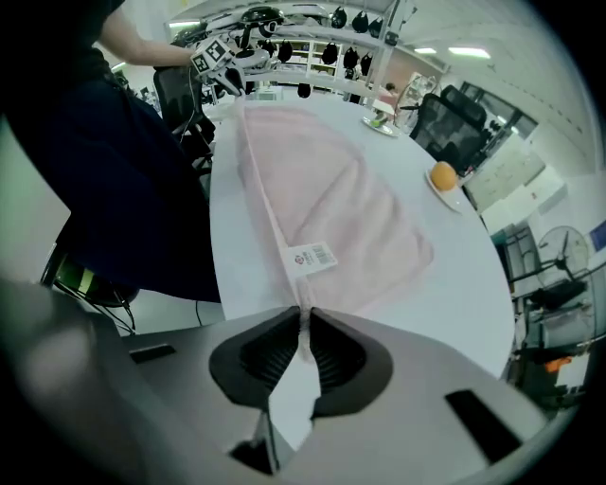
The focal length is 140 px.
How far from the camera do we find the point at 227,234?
0.186 metres

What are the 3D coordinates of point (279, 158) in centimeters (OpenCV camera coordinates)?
(-5.0, -15.9, 25.7)

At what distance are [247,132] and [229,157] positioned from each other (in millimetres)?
113

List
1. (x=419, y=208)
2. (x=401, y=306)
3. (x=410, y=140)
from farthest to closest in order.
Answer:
(x=410, y=140) → (x=419, y=208) → (x=401, y=306)

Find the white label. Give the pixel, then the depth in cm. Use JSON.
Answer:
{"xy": [311, 258], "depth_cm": 17.8}

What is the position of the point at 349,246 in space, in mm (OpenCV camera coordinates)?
(62, 10, 191)

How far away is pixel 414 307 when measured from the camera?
161mm

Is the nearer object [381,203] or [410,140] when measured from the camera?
[381,203]

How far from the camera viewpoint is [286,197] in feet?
0.714

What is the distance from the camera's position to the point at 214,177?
22.9 cm

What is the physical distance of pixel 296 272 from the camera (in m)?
0.170

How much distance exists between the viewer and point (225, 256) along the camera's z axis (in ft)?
0.568

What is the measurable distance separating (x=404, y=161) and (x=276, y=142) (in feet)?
1.114

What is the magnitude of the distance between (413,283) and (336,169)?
9.44 inches

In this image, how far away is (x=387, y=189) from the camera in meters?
0.251

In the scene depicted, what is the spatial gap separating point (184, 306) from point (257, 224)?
3.236 ft

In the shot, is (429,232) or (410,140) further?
(410,140)

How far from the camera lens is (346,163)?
270 mm
